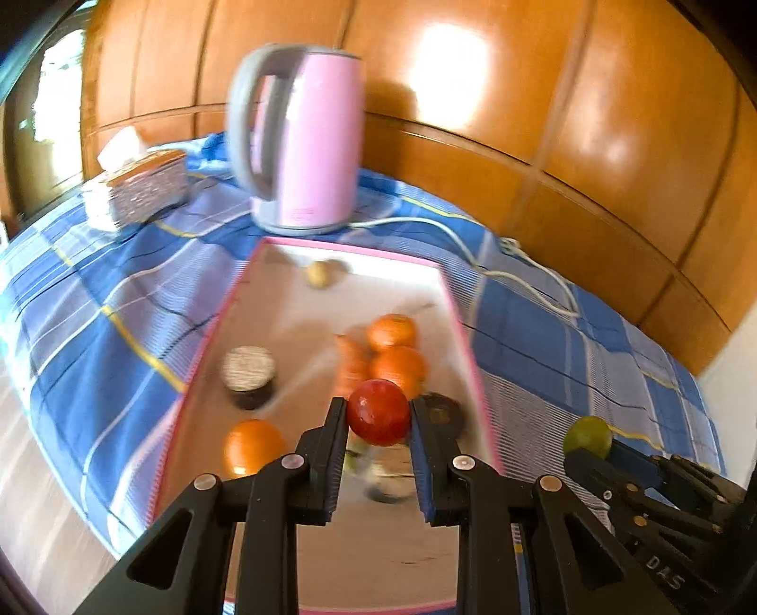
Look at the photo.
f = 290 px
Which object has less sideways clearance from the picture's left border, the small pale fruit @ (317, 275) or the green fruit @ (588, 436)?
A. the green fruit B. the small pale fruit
B. the small pale fruit

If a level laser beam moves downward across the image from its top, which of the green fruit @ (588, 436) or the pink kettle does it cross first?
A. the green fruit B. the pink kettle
B. the pink kettle

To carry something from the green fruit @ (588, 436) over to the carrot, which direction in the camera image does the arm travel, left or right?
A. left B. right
A. left

